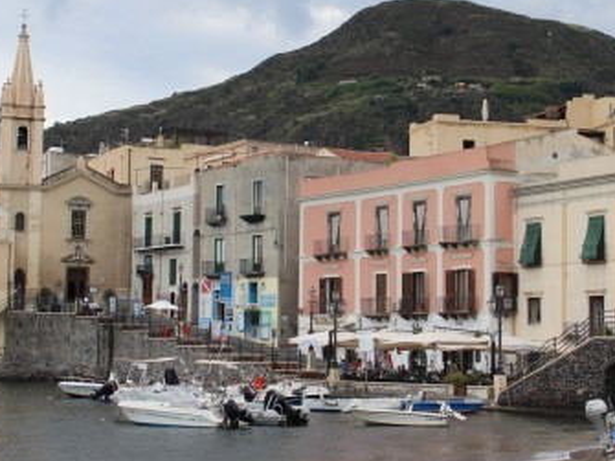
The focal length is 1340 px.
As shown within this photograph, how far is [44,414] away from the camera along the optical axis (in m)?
50.8

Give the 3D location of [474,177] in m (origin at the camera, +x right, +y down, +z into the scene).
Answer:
(6.99, -2.23, 56.06)

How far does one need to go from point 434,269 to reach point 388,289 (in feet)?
10.0

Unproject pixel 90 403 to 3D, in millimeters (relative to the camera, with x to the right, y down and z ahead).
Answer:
(-9445, 7525, 58646)

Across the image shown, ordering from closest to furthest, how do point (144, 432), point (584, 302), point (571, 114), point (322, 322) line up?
point (144, 432) → point (584, 302) → point (322, 322) → point (571, 114)

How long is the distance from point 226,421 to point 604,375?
13.4 m

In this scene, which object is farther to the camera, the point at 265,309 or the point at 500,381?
the point at 265,309

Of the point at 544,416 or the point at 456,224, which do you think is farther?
the point at 456,224

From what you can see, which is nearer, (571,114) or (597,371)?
(597,371)

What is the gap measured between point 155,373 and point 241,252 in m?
8.94

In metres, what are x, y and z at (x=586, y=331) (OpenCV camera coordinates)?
(10.57, 3.83, 50.79)

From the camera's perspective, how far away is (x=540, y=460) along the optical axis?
3243cm

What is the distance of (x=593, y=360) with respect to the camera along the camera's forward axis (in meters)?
46.9

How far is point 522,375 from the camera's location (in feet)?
161

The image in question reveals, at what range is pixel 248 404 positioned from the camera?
45.1m

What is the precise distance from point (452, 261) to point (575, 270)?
6371 mm

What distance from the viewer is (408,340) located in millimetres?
52309

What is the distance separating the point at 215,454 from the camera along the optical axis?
3549 cm

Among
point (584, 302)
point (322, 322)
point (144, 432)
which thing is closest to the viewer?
point (144, 432)

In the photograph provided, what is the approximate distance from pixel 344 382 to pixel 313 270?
10.9 metres

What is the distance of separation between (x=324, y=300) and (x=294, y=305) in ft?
13.1

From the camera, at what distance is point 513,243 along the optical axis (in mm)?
55597

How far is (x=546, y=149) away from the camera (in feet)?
188
